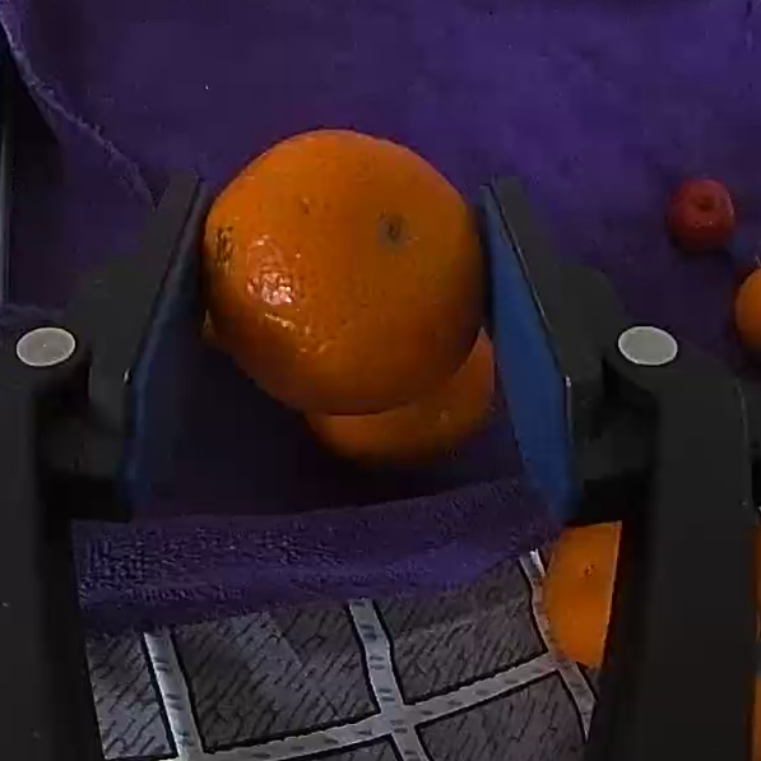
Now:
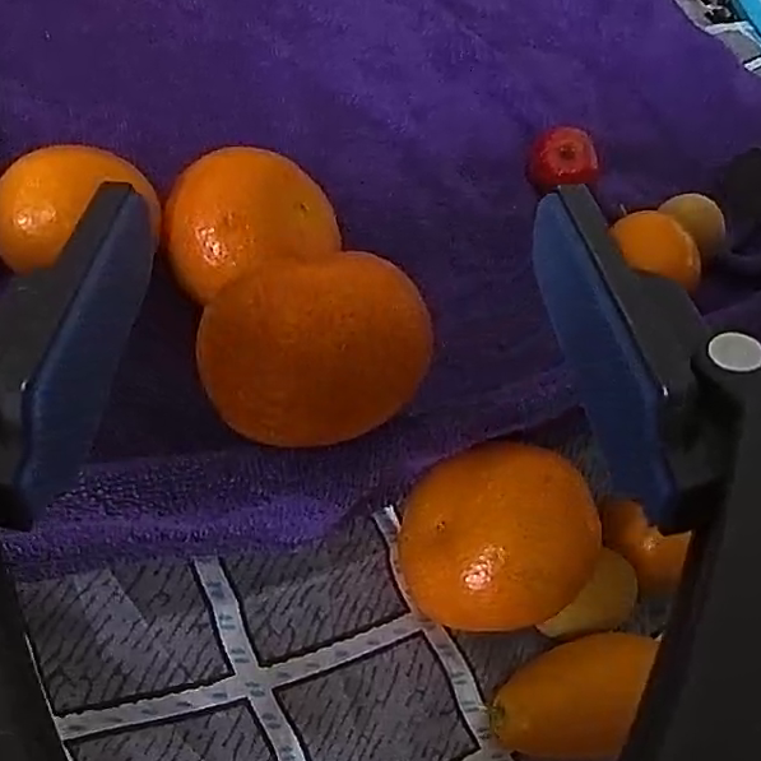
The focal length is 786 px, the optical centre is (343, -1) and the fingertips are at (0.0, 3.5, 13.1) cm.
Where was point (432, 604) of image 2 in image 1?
[571, 644]
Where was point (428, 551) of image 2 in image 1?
[575, 594]
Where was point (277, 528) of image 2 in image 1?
[433, 573]
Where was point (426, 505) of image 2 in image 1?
[575, 551]
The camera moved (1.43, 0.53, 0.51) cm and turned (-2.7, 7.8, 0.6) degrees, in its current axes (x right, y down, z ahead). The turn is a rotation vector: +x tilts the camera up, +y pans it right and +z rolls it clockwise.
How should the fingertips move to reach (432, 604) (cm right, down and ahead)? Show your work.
Match in image 1: (571, 644)
Lens distortion: too large to triangulate
Estimated depth ≈ 11.8 cm
Right of the camera ≈ 1.7 cm
Down from the camera ≈ 11.7 cm
Offset = (right, down, depth) - fingertips = (1.7, 11.7, 11.8) - (0.0, 3.5, 13.1) = (1.7, 8.2, -1.3) cm
Between the fingers? no
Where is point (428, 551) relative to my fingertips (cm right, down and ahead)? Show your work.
Match in image 1: (575, 594)
Lens distortion: too large to triangulate
Estimated depth ≈ 12.3 cm
Right of the camera ≈ 1.6 cm
Down from the camera ≈ 10.6 cm
Offset = (right, down, depth) - fingertips = (1.6, 10.6, 12.3) - (0.0, 3.5, 13.1) = (1.6, 7.1, -0.8) cm
Between the fingers? no
